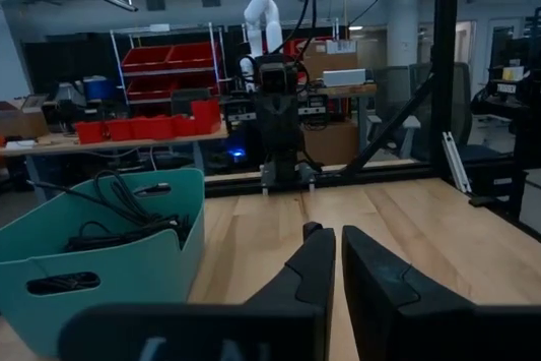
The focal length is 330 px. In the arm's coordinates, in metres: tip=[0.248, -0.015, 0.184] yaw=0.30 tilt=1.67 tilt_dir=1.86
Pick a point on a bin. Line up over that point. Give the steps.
Bin: pixel (97, 265)
Going straight down, the gripper lands: below the picture
Offset right in the picture ≈ -0.204 m
Offset up in the picture ≈ 0.158 m
Picture right, in the arm's axes = (cos(yaw), sin(yaw)) = (cos(0.30), sin(0.30)) = (0.955, 0.296)
Picture up, in the arm's axes = (-sin(yaw), cos(yaw)) = (-0.296, 0.955)
Move = offset right * picture right + offset up * picture up = -0.204 * (0.955, 0.296) + 0.158 * (-0.296, 0.955) = (-0.242, 0.091) m
Goal = tip + move = (0.248, -0.015) + (-0.242, 0.091) = (0.006, 0.076) m
Distance to move = sqrt((-0.242)^2 + 0.091^2) = 0.259 m
Lined up to begin with (within 0.02 m)? 0.259 >= 0.02, so no
